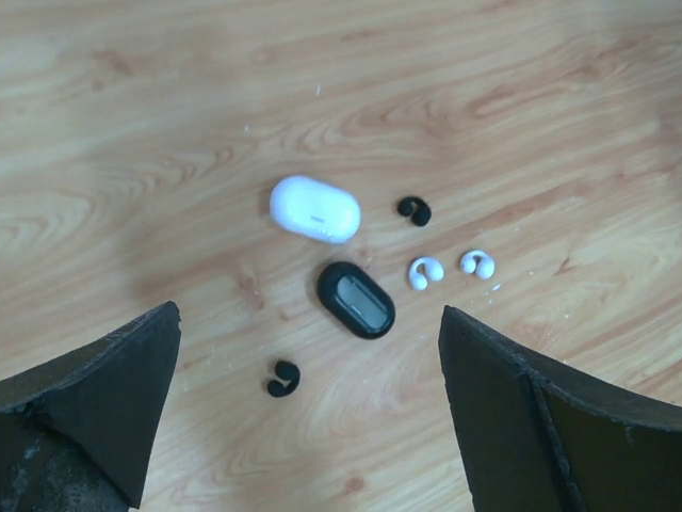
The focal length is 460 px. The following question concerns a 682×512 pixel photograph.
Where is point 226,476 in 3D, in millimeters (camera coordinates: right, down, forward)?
(-82, 156, 320)

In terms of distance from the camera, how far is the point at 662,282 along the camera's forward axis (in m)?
0.467

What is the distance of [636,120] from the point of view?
1.520ft

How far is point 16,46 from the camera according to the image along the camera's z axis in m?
0.284

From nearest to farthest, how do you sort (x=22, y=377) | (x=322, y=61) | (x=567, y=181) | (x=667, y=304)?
(x=22, y=377)
(x=322, y=61)
(x=567, y=181)
(x=667, y=304)

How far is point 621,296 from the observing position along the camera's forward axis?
17.68 inches

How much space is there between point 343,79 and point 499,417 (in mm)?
313

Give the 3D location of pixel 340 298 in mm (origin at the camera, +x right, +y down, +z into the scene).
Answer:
(-1, 30, 329)

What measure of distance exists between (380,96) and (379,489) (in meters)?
0.309

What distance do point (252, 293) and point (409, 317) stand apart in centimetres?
12.8

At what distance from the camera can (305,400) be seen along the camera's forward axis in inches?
13.43

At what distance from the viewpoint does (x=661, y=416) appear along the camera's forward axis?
0.072m

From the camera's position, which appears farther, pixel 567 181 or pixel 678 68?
pixel 678 68

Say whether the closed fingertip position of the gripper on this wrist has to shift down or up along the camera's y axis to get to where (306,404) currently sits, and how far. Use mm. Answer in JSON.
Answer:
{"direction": "down", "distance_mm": 92}

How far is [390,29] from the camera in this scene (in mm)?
376

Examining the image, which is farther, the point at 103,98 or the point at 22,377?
the point at 103,98

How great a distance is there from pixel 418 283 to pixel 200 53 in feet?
0.771

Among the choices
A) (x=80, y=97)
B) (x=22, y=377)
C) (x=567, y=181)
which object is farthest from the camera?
(x=567, y=181)

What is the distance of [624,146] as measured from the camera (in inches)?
17.99

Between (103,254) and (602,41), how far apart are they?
48.0 centimetres

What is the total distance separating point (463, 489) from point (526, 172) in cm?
27.6

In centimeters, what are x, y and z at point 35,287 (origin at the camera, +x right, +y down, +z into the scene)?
(-19.7, 2.0, 28.3)

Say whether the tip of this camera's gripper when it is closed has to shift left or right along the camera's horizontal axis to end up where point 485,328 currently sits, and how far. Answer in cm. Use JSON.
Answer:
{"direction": "right", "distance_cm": 4.9}

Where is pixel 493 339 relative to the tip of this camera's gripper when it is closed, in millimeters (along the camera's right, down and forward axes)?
(48, 1, -36)

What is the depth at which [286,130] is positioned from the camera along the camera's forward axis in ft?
1.128

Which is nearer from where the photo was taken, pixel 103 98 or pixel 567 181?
pixel 103 98

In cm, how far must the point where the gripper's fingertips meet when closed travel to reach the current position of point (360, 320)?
18.8
